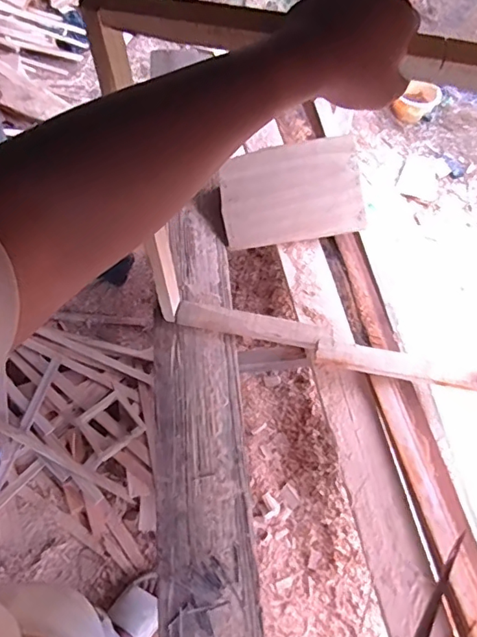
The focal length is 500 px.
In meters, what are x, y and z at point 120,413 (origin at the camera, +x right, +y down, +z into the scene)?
(-0.347, 0.280, 1.475)

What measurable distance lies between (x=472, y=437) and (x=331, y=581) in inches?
51.12

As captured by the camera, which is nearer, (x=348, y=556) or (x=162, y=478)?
(x=162, y=478)

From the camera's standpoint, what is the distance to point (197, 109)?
341 millimetres

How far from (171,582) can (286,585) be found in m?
0.52

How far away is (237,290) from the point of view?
137.2cm

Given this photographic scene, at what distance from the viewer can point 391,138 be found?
2478 mm

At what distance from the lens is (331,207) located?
1001 mm

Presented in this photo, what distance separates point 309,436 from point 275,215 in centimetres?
52.6

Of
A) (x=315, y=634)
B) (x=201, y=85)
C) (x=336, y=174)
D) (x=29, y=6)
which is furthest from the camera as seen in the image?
(x=29, y=6)

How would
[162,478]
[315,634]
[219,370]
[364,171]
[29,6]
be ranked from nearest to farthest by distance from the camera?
1. [162,478]
2. [219,370]
3. [315,634]
4. [29,6]
5. [364,171]

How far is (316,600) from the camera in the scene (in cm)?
114.8

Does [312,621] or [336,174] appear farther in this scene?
[312,621]

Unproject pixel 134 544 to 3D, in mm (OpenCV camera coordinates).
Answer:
(-276, 599, 1328)

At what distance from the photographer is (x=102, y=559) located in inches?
52.00

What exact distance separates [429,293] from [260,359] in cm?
134.3

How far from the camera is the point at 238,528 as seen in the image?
78.7 centimetres

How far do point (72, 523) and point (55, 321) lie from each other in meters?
0.62

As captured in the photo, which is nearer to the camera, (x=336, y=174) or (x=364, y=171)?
(x=336, y=174)

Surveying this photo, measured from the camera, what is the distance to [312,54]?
36.5 centimetres

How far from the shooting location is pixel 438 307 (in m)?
2.03

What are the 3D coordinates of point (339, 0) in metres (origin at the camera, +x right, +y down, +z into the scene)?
(0.080, -0.250, 0.395)

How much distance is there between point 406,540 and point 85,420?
981 mm
